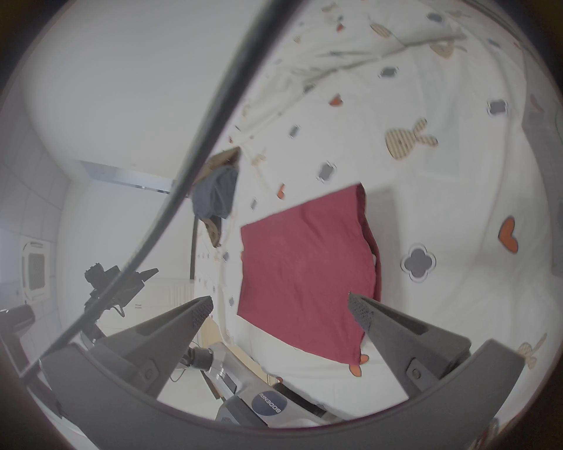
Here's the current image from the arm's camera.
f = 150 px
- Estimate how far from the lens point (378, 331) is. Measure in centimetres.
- The camera is 6.0 centimetres from point (378, 331).
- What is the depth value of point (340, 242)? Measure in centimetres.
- I'd say 19.5 centimetres.
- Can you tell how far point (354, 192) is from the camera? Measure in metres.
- 0.172 metres, roughly.
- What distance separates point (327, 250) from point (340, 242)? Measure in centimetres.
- About 2.5 centimetres, straight-line.
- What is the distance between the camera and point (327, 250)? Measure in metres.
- Roughly 0.211 metres.
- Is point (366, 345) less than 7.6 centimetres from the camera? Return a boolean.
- false
